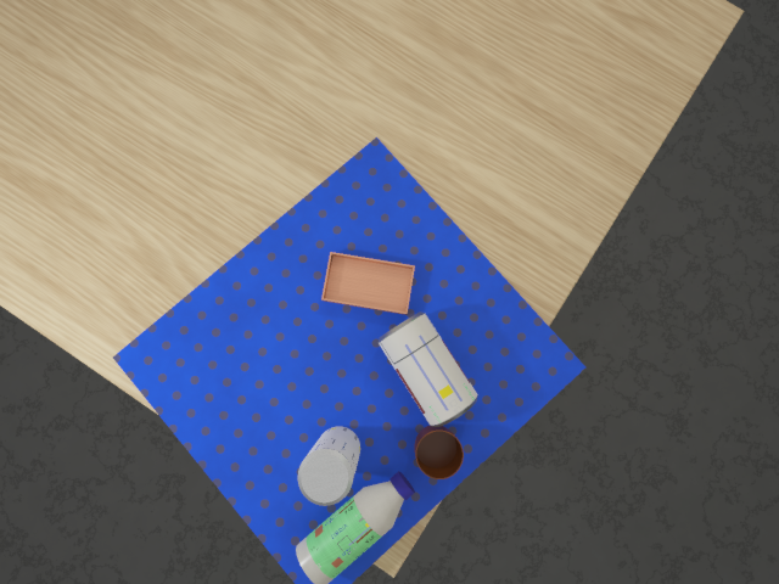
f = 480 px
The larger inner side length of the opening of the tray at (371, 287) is 10.3 cm.
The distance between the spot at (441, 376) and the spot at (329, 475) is 16.0 cm.
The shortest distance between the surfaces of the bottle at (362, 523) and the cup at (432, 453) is 2.3 cm.
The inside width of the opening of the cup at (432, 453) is 5.2 cm.
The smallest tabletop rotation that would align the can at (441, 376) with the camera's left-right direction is 58°.
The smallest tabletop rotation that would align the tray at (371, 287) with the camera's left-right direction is 10°.
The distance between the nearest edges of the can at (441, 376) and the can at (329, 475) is 8.3 cm.
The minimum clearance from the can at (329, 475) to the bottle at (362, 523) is 2.4 cm.
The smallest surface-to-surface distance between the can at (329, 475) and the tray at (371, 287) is 14.8 cm.
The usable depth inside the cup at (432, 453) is 4.0 cm.
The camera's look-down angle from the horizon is 84°.
